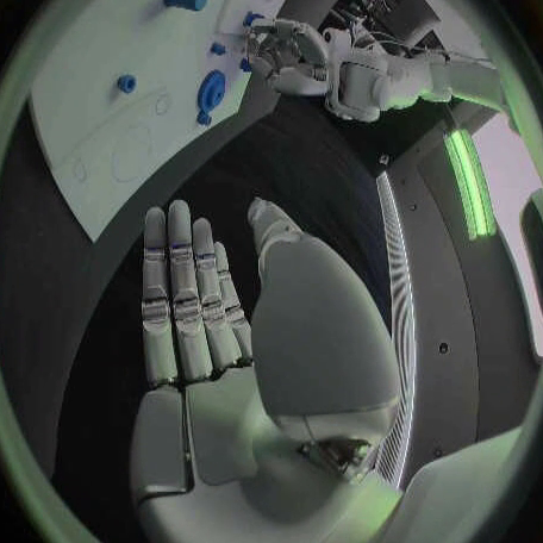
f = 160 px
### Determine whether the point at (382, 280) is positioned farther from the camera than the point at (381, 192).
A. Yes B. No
B.

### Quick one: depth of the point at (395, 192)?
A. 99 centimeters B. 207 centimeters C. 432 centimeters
B.

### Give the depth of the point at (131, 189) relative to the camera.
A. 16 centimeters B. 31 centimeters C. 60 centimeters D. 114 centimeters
A.

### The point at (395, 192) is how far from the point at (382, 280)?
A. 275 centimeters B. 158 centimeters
B.

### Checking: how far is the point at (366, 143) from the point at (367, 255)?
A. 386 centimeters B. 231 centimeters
B.

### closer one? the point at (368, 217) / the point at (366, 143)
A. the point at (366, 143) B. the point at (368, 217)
B.

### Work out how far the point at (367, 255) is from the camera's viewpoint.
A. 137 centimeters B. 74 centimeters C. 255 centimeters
A.

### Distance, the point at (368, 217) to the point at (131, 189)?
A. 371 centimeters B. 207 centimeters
B.

